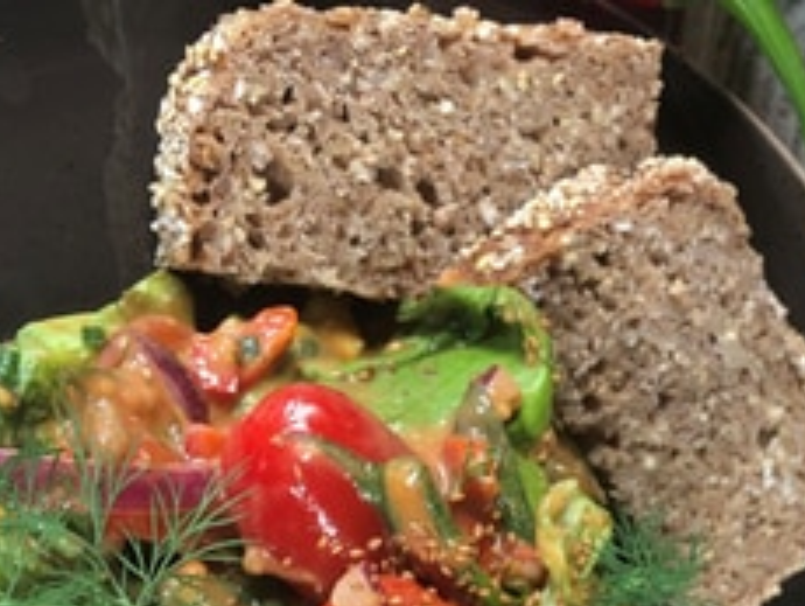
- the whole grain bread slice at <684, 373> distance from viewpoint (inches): 19.3
